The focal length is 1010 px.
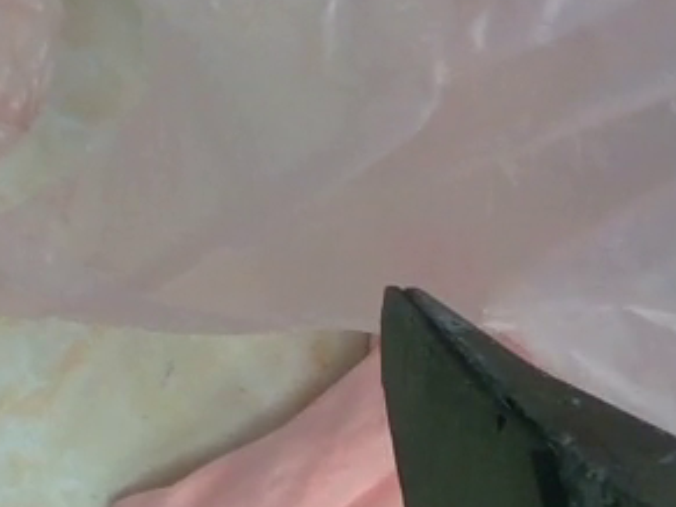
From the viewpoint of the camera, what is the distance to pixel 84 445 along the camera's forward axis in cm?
38.2

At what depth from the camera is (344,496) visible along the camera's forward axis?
0.405 metres

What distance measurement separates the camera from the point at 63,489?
375 millimetres

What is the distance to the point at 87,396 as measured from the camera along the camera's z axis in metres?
0.385

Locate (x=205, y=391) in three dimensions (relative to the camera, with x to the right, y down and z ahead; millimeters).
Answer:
(-55, 57, 413)

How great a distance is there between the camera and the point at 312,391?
1.448ft

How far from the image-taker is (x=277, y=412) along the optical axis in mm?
430

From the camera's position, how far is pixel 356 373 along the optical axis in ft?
1.447

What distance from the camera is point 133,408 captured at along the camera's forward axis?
1.296ft

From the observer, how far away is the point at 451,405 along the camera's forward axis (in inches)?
4.79

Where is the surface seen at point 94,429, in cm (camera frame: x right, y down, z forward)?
(-9.5, 6.8, 38.5)

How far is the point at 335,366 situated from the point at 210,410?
0.064 meters

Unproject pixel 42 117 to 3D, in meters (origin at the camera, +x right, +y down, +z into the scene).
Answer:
(-0.119, -0.055, 0.391)
